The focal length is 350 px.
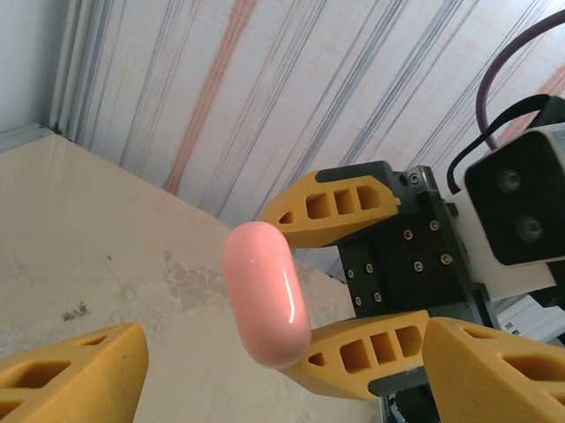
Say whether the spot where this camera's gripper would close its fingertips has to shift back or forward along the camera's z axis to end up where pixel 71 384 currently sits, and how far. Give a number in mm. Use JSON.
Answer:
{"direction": "back", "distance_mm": 27}

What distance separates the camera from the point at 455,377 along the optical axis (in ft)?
0.249

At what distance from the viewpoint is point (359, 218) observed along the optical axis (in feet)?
0.491

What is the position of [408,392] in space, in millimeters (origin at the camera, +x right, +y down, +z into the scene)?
(184, 259, 490)

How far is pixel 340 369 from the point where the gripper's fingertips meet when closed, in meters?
0.044

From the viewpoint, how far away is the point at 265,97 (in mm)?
652

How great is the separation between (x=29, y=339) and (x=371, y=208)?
0.396 metres

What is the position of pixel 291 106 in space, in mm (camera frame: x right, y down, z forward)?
(23, -199, 654)

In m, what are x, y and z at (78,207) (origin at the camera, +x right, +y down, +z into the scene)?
(-0.319, -0.006, 0.544)

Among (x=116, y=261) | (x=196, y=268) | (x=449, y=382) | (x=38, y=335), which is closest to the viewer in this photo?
(x=449, y=382)

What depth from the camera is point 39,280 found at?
0.419m

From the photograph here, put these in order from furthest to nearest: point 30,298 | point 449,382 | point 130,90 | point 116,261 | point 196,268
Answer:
point 130,90
point 196,268
point 116,261
point 30,298
point 449,382

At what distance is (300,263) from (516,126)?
0.472 metres

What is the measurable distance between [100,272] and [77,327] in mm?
89

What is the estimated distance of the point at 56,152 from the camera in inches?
24.70

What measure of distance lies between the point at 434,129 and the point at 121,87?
61.1 cm

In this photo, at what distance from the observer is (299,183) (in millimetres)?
145

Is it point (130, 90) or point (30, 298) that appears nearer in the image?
point (30, 298)

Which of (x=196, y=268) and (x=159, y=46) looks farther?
(x=159, y=46)

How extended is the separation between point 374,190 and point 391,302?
62mm

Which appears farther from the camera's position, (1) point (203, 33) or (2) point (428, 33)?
(1) point (203, 33)

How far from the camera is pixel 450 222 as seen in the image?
0.157 metres

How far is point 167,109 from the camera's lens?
2.263ft

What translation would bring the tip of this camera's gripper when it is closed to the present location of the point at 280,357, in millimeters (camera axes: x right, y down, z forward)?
(-2, 8, 7)

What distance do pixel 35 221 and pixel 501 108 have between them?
30.40 inches

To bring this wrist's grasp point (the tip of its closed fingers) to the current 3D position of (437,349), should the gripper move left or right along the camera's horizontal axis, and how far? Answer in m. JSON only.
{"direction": "right", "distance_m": 0.037}

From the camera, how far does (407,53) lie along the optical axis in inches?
22.99
